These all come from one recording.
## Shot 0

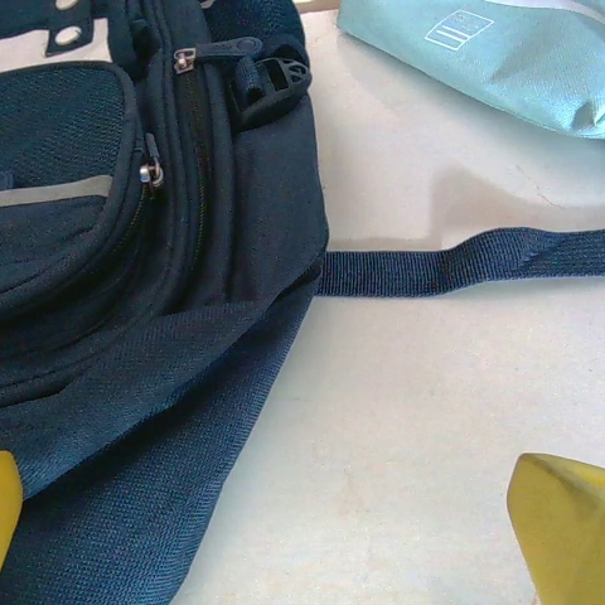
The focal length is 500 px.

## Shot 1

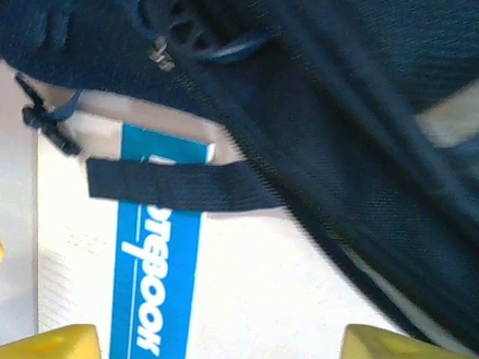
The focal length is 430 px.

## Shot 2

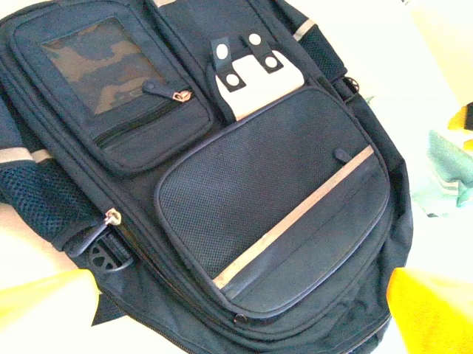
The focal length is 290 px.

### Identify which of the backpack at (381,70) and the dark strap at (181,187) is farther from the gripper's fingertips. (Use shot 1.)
dark strap

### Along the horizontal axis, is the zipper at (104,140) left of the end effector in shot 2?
yes

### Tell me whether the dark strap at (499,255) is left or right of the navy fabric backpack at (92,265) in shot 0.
right

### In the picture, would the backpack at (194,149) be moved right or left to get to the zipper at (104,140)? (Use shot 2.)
left

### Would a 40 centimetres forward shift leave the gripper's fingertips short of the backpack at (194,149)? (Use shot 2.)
no

